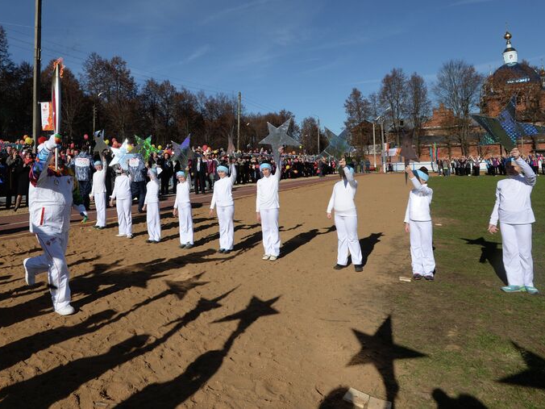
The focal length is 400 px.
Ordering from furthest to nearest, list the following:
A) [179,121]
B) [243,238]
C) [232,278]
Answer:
1. [179,121]
2. [243,238]
3. [232,278]

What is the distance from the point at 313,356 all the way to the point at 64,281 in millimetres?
3533

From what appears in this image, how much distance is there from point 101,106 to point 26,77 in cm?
870

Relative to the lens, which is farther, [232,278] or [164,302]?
[232,278]

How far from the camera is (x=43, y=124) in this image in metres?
13.7

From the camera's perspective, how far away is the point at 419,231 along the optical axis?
6978mm

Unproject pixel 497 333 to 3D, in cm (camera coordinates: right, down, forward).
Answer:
(271, 155, 479)

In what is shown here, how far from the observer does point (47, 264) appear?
5.56m

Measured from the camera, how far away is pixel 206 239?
11.1 meters

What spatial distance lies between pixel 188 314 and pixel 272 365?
73.5 inches

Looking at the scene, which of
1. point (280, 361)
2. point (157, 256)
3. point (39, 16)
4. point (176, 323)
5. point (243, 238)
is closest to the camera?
point (280, 361)

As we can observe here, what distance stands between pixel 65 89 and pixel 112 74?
5.61 m

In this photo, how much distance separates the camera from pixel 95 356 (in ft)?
14.4

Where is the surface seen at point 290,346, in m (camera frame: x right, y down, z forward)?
(0.21, 1.68, 4.70)

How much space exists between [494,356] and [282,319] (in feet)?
8.46

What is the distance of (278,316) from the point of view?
562cm

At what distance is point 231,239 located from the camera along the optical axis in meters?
9.49

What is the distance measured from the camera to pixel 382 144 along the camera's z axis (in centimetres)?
5948

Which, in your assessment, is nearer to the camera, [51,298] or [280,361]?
[280,361]

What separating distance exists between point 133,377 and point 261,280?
3545 millimetres

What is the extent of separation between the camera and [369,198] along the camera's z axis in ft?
73.4

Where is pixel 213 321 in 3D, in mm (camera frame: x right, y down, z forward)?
(-810, 1599, 5442)

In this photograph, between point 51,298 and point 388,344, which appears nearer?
point 388,344
